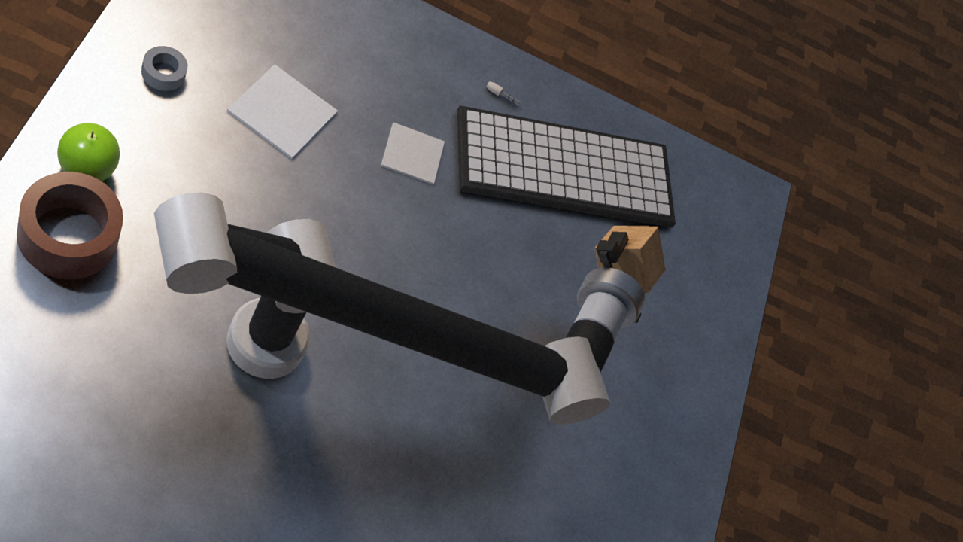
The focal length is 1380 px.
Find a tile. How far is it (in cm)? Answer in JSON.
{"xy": [282, 111], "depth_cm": 172.9}
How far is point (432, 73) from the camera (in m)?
1.849
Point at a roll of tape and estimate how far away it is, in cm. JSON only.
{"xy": [76, 197], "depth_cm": 154.9}
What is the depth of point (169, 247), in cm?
129.1
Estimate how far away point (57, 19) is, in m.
2.674
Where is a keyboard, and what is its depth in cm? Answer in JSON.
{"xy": [563, 167], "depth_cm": 182.6}
